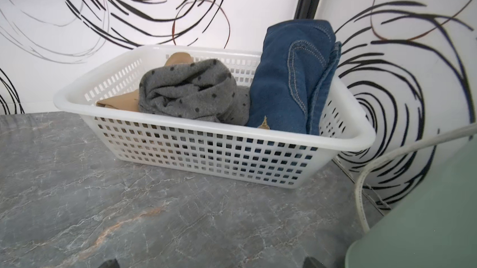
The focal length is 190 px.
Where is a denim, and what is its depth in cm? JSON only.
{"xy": [290, 87], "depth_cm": 22.9}
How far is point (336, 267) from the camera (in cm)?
19.7
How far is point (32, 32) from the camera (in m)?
0.358
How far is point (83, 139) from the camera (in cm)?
34.2
